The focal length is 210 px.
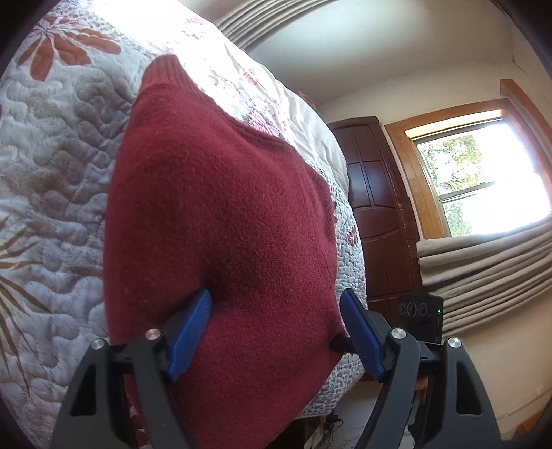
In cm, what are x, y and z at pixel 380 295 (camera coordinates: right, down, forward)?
(53.1, 31.6, 98.0)

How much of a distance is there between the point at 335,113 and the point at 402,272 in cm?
140.1

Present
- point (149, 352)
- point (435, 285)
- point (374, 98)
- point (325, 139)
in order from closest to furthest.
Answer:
point (149, 352) → point (435, 285) → point (325, 139) → point (374, 98)

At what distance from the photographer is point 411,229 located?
100.6cm

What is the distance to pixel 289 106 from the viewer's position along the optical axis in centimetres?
97.8

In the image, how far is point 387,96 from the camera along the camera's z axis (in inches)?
52.06

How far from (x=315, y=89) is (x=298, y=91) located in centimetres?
19.3

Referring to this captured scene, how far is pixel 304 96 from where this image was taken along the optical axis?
154.8 centimetres

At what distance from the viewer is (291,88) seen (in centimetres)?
155.4

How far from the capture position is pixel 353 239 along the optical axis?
56.0cm

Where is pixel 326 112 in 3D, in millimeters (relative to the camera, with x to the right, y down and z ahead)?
(433, -1083, 1640)

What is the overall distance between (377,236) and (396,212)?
0.189 metres

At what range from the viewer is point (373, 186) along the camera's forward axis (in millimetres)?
1167

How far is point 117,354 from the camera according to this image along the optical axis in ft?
0.191

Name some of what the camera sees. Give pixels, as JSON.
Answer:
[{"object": "red sweater", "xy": [221, 225]}]

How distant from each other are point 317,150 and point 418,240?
731 mm

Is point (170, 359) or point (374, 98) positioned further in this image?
point (374, 98)
